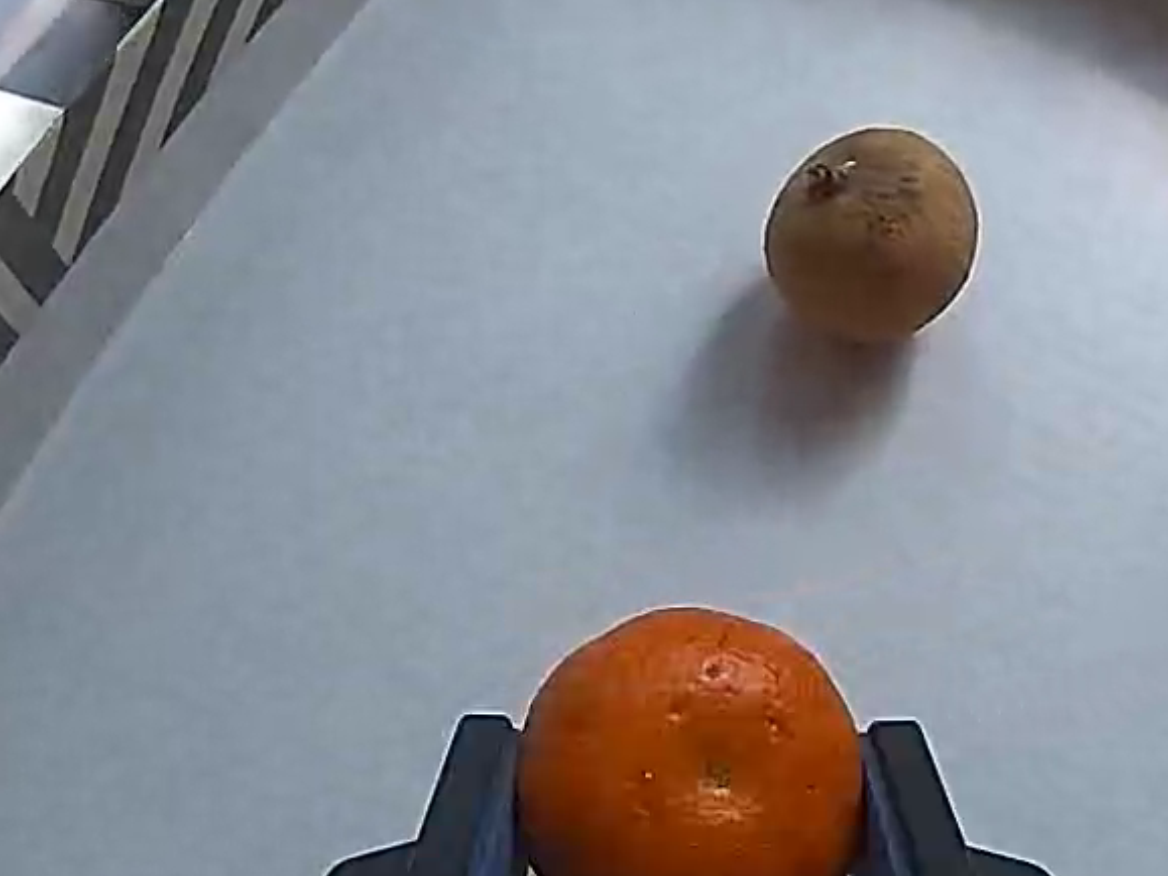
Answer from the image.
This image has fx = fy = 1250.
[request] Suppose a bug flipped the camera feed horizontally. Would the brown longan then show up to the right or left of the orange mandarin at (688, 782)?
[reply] left
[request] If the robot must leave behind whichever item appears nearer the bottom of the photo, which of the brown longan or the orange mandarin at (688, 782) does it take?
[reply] the brown longan
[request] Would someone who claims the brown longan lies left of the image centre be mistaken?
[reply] yes
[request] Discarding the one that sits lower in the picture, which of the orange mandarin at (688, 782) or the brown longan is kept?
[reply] the brown longan
